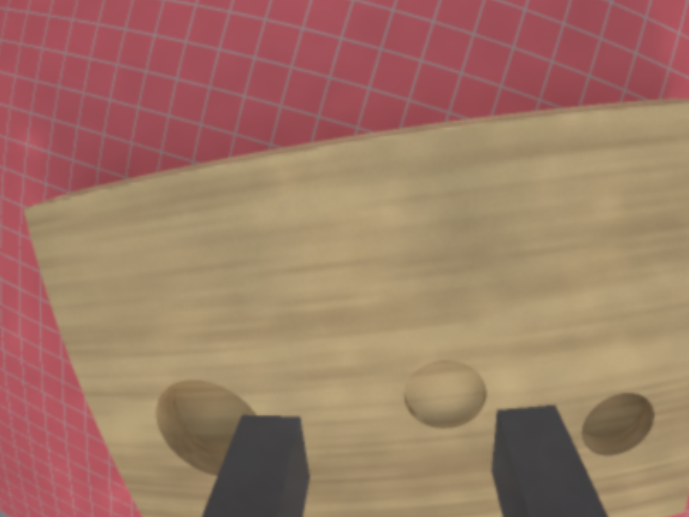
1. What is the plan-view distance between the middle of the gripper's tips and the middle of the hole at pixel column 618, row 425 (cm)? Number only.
6.4
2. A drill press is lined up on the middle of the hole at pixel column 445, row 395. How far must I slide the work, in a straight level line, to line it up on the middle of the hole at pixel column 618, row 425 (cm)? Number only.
5.3
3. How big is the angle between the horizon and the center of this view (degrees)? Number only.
70
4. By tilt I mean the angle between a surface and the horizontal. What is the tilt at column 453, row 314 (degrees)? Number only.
0
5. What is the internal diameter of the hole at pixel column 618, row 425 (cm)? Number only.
2.3
